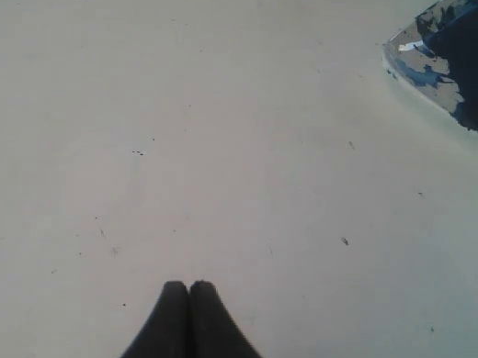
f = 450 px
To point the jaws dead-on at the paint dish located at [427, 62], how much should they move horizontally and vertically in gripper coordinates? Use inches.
The gripper should go 6.7 in right and 1.8 in up.
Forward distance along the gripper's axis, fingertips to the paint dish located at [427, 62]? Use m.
0.232 m.
